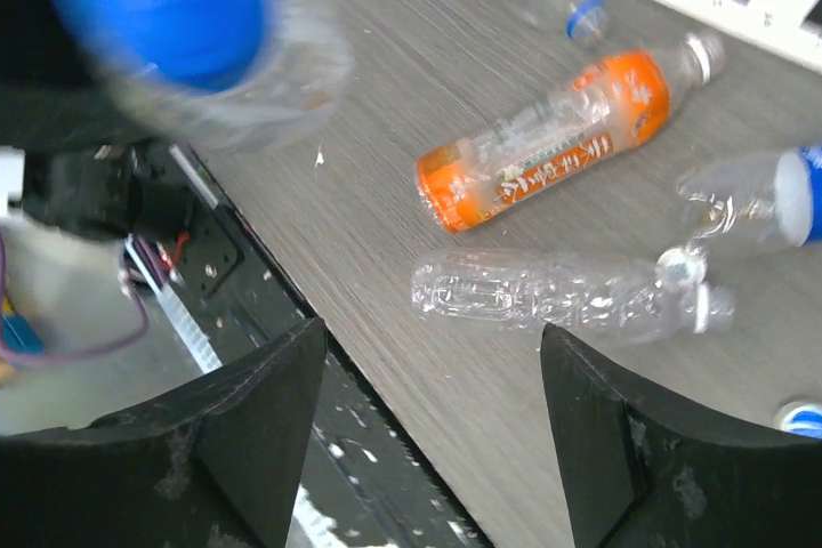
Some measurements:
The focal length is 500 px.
Question: When swapping the orange bottle at pixel (603,113) and the blue cap at pixel (196,37), which object travels toward the left of the frame: the orange bottle at pixel (603,113) or the blue cap at pixel (196,37)?
Answer: the orange bottle

Question: To slide the blue cap at pixel (196,37) toward the centre of the photo, which side of it should I push, right or left?
Answer: left

Question: Would lifting the orange bottle at pixel (603,113) straight up in the picture leave it on the left side of the image?
Answer: no

Question: Which of the orange bottle at pixel (603,113) or the blue cap at pixel (196,37) could the wrist camera touch with a shorter straight move?
Answer: the blue cap

